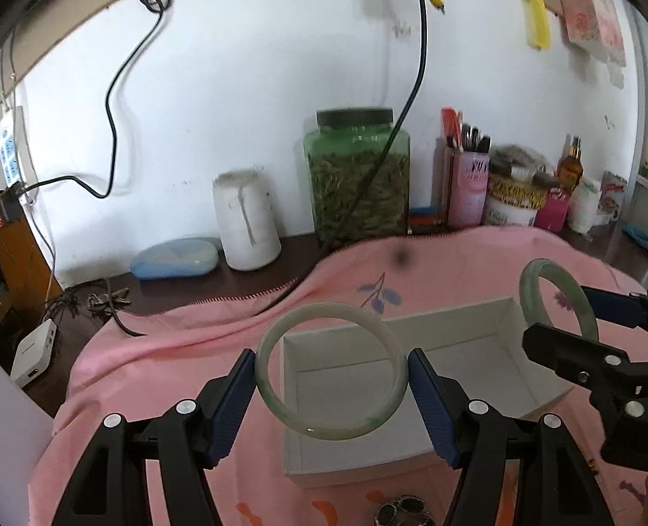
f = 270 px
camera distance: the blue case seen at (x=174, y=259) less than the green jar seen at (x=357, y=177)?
Nope.
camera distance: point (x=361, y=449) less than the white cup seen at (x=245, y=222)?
Yep.
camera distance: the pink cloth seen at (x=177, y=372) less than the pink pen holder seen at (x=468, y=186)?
Yep.
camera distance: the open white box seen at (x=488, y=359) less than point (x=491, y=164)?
Yep.
